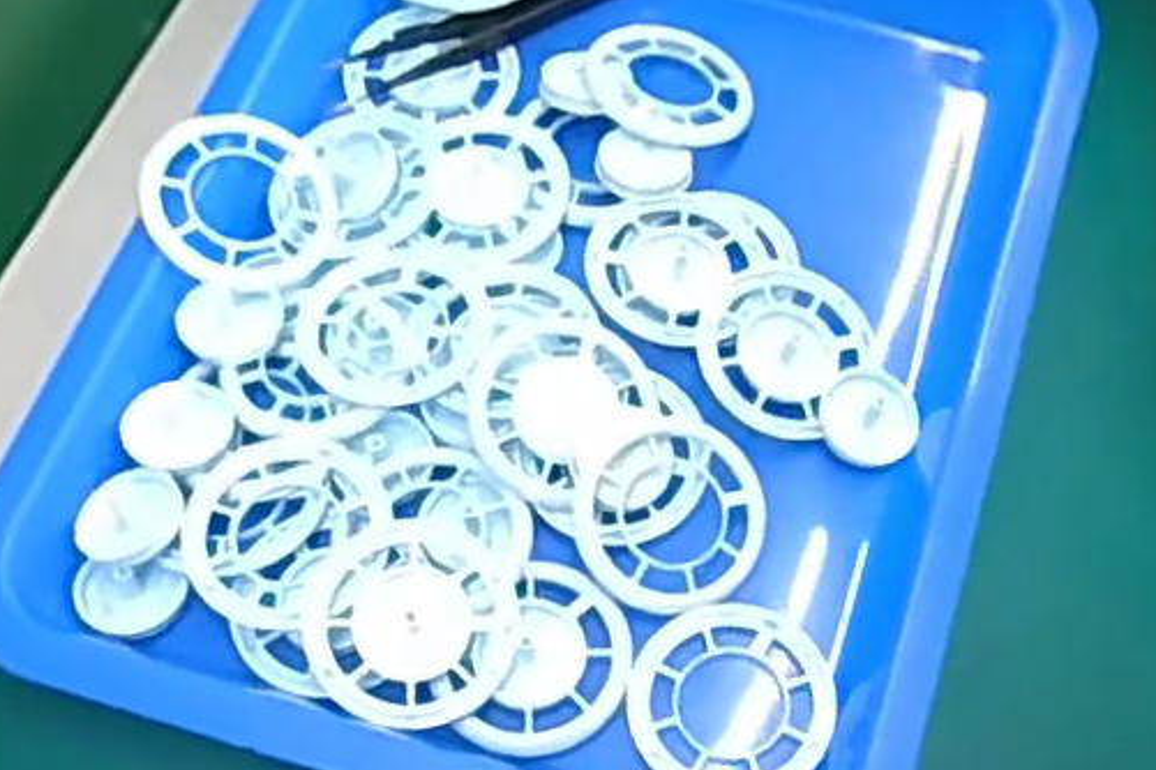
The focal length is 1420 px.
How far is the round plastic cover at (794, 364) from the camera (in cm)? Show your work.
Opposite edges: (827, 279), (734, 423)
True size ≈ 5.3 cm
Size in pixels = √((827 - 734)² + (423 - 279)²) = 171 px
Distance = focal length × true size / size in pixels = 1420 × 5.3 / 171 = 44.0 cm
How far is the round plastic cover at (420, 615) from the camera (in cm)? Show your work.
Opposite edges: (299, 631), (517, 630)
True size ≈ 6.1 cm
Size in pixels = √((517 - 299)² + (631 - 630)²) = 218 px
Distance = focal length × true size / size in pixels = 1420 × 6.1 / 218 = 39.7 cm
